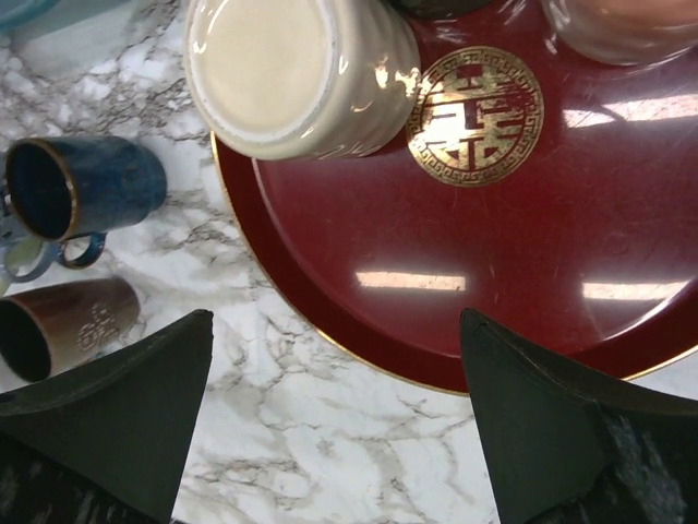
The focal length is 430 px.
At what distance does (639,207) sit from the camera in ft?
0.68

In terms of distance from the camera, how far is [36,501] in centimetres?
6.8

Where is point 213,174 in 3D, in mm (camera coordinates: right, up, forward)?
(-97, 63, 300)

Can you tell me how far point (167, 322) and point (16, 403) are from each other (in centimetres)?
30.4

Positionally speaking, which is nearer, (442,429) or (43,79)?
(442,429)

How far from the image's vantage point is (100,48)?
0.31 m

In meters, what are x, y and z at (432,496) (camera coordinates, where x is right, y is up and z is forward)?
(0.058, -0.167, 0.306)

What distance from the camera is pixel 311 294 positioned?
28.1 centimetres

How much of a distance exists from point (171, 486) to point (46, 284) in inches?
15.28

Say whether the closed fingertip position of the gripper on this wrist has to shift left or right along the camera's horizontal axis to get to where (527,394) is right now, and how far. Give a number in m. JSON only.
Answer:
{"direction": "right", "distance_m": 0.044}

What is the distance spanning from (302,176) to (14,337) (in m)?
0.26

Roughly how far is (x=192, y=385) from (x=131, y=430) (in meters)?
0.04

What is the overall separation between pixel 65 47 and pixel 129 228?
141mm

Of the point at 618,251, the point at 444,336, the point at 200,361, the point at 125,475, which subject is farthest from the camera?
the point at 444,336

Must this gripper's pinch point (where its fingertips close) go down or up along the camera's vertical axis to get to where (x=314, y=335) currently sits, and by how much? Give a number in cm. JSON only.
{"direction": "down", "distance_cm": 3.1}

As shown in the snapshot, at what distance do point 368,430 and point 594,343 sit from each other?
165 millimetres

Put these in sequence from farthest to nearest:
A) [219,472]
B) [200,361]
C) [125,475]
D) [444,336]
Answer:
[219,472]
[444,336]
[200,361]
[125,475]

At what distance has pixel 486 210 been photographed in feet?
0.77

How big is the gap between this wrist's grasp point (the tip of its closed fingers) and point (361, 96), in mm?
88

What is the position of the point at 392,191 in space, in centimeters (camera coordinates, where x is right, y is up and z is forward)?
(2.3, 4.2, 25.1)

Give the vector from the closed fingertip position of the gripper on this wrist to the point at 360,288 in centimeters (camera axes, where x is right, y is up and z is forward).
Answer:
(1.2, 0.4, 12.7)

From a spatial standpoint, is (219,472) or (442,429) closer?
(442,429)

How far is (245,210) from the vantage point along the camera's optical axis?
0.896 ft

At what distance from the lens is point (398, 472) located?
0.31 m

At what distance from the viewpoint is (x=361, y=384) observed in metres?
0.30

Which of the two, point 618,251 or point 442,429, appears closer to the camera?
point 618,251

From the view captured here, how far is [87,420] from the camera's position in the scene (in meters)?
0.08
